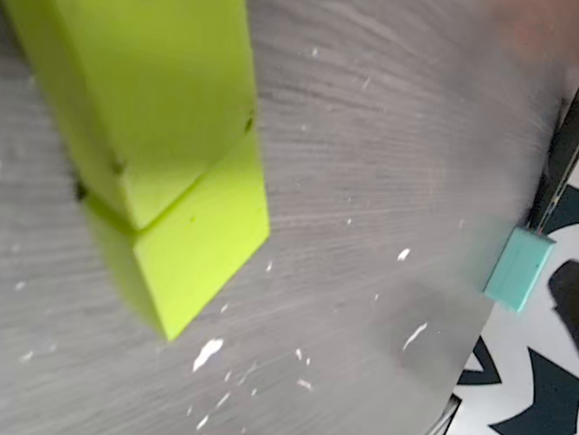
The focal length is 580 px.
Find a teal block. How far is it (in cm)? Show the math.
Position in the image: (521, 268)
Edge pixels: (501, 305), (536, 231)
Span in pixels = √((536 - 501)² + (305 - 231)²) = 82 px
True span ≈ 6.5 cm
Distance from the camera = focal length × true span / span in pixels = 580 × 6.5 / 82 = 46.0 cm
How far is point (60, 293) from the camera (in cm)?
10.3
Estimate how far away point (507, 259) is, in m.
0.489
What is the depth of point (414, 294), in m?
0.313
